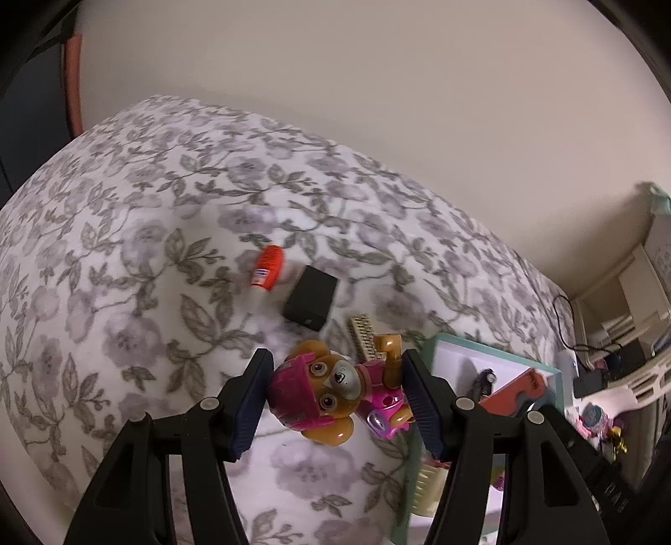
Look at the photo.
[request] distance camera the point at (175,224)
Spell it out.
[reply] Twenty-six centimetres.
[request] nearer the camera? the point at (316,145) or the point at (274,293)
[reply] The point at (274,293).
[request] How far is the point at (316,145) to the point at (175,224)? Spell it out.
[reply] Thirty centimetres.
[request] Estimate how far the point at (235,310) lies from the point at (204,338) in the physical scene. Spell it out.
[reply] Four centimetres.
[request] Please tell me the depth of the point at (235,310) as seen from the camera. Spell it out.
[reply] Twenty-four centimetres.
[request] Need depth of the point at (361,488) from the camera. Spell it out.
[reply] Eighteen centimetres.
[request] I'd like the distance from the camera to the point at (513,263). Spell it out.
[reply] Forty-three centimetres.
